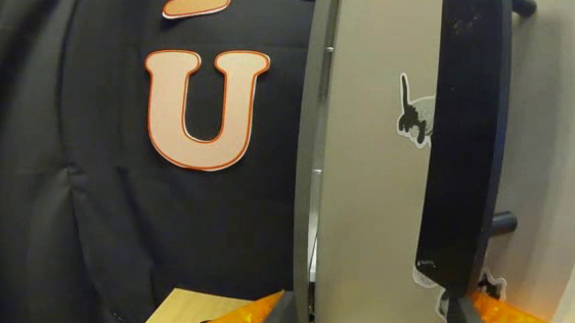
**Question:** Could you estimate how far the spot at pixel [149, 99] is from the camera? Report lengths in cm. No need to be exact. Write numbers in words.
**Answer:** seventy-five centimetres

**Question:** For this image, determine the depth of the spot at pixel [484, 306]. Report lengths in cm. No need to be exact. Write numbers in words.
**Answer:** ten centimetres

**Question:** The spot at pixel [169, 33] vs the spot at pixel [192, 274], which is nearer the lens?
**Answer:** the spot at pixel [169, 33]

**Question:** What's the spatial distance between the spot at pixel [149, 99] and the spot at pixel [162, 188]? Report lengths in cm. No need to be exact. Write numbers in words.
**Answer:** twenty-five centimetres

**Question:** Find the depth of the spot at pixel [162, 188]. Report lengths in cm. No need to be exact. Write numbers in words.
**Answer:** eighty centimetres

